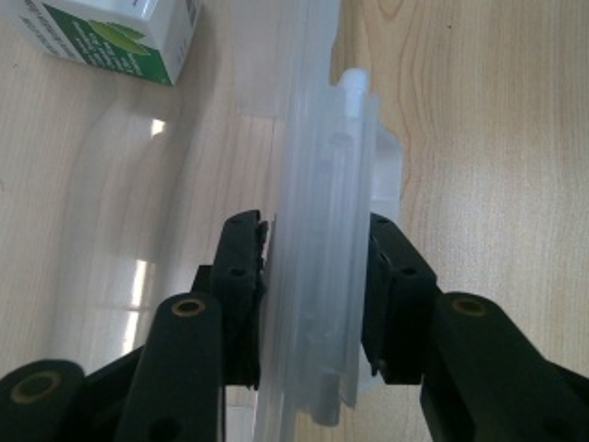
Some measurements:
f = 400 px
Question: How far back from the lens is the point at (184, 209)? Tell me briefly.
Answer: The depth of the point at (184, 209) is 16.5 cm.

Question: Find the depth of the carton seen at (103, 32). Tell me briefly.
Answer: The carton seen at (103, 32) sits 13.5 cm from the camera.

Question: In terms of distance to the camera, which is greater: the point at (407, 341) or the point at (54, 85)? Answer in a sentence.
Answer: Checking the point at (407, 341) against the point at (54, 85), the farther from the camera turns out to be the point at (54, 85).

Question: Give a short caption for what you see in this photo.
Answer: Gripper holding translucent plastic over wood

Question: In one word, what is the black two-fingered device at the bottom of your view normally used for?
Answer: Gripping

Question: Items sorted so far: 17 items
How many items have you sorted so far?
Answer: 17 items

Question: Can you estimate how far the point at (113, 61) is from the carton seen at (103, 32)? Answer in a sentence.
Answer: Measured in 3D, the distance from the carton seen at (103, 32) to the point at (113, 61) is 2.3 cm.

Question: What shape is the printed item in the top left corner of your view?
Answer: Box-shaped, with flat sides

